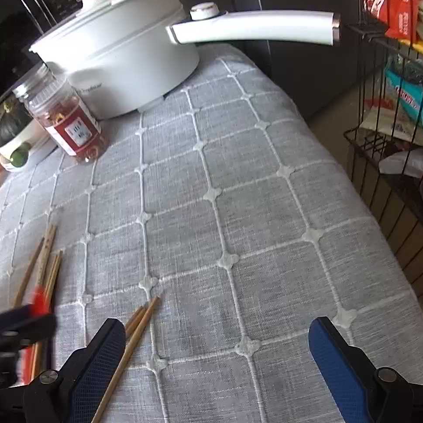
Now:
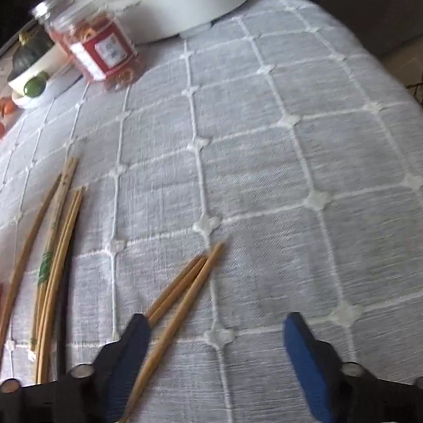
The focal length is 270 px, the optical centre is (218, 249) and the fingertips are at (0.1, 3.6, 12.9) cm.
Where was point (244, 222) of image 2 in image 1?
[174, 280]
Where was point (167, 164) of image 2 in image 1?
[122, 235]
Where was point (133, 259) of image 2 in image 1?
[98, 309]
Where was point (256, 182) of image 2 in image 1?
[184, 249]
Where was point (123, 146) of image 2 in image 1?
[90, 217]
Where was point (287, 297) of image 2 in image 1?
[203, 335]
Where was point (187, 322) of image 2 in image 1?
[135, 355]
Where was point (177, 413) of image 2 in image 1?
[131, 422]
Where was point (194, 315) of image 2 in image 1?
[139, 349]
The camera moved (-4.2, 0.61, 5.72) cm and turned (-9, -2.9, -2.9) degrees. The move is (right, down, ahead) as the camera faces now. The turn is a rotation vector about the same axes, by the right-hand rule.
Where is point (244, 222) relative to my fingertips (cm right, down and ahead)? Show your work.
Same point in image 1: (174, 280)
Lens distortion: small
Corrected for the turn = (174, 280) rotated by (9, 2.9, 2.9) degrees = (188, 235)
Shift in x = 188 - 244 = -56 px
Pixels from centre = 188 - 218 = -30 px
Depth = (focal length * move right - pixels from centre * move ahead) / shift = (270 * (-4.2) - (-30) * 5.72) / (-56) = (-1134 - (-171.6)) / (-56) = -962.4 / (-56) = 17.2 cm
Right of the camera = (x - centre x) * depth / focal length = (244 - 218) * 17.2 / 270 = 1.7 cm
Down from the camera = (y - centre y) * depth / focal length = (222 - 249) * 17.2 / 270 = -1.7 cm
Offset = (right, down, depth) - fingertips = (1.7, -1.7, 17.2) - (0.1, 3.6, 12.9) = (1.6, -5.3, 4.3) cm
Between the fingers? no
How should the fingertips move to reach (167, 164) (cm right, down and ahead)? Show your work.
Same point in image 1: (122, 235)
Lens distortion: too large to triangulate
Depth by eye: about 19.8 cm
Right of the camera: about -3.9 cm
Down from the camera: about -6.5 cm
Offset = (right, down, depth) - fingertips = (-3.9, -6.5, 19.8) - (0.1, 3.6, 12.9) = (-4.0, -10.1, 6.9) cm
Between the fingers? no
